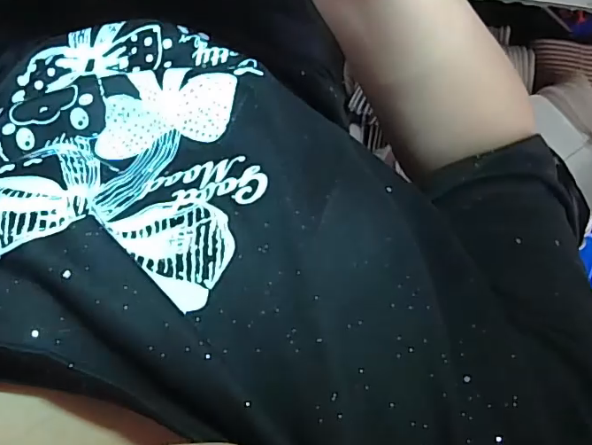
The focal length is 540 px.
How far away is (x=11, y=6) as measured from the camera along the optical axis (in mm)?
391

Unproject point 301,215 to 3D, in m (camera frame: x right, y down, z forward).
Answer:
(0.002, -0.002, 0.210)

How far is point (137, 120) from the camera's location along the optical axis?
0.901 ft

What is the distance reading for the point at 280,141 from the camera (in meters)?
0.245

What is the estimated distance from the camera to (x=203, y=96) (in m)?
0.263

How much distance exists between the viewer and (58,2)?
15.24 inches

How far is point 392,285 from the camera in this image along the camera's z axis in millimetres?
208

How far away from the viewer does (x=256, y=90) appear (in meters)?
0.271

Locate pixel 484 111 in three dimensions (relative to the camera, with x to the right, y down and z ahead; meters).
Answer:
(0.111, -0.057, 0.294)

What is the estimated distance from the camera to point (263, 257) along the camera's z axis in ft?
0.687

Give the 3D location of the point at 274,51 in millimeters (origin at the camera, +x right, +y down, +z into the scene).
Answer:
(-14, -137, 427)

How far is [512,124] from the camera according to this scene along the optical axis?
309 mm
